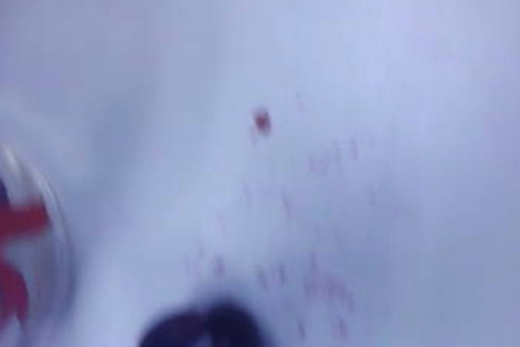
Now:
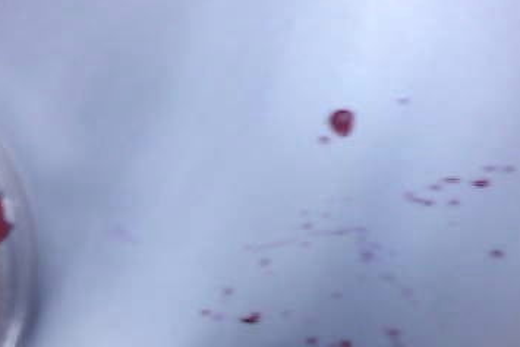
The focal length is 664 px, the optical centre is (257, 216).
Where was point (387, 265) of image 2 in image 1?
[301, 211]
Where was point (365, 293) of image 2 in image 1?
[290, 233]
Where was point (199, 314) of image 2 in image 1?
[183, 266]
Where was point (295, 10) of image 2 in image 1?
[223, 55]
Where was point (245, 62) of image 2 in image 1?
[195, 93]
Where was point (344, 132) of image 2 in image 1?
[263, 128]
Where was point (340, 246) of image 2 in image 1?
[270, 204]
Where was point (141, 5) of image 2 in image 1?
[125, 67]
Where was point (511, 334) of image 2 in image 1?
[386, 243]
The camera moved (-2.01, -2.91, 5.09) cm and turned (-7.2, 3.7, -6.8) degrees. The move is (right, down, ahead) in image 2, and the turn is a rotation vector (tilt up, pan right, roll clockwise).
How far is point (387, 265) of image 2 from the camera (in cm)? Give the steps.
In image 1: (301, 211)
Lens distortion: small
Corrected for the turn = (301, 211) rotated by (7.2, -3.7, 6.8) degrees = (264, 130)
Parallax in y = 130 - 265 = -135 px
Pixels from centre = 130 - 216 = -86 px
Depth = (focal length · move down - pixels from centre · move ahead) / parallax = (664 · (-2.91) - (-86) · 5.09) / (-135) = (-1932.24 - (-437.74)) / (-135) = -1494.5 / (-135) = 11.1 cm
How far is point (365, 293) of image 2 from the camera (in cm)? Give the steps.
In image 1: (290, 233)
Lens distortion: small
Corrected for the turn = (290, 233) rotated by (7.2, -3.7, 6.8) degrees = (250, 151)
Parallax in y = 151 - 293 = -142 px
Pixels from centre = 151 - 216 = -65 px
Depth = (focal length · move down - pixels from centre · move ahead) / parallax = (664 · (-2.91) - (-65) · 5.09) / (-142) = (-1932.24 - (-330.85)) / (-142) = -1601.39 / (-142) = 11.3 cm
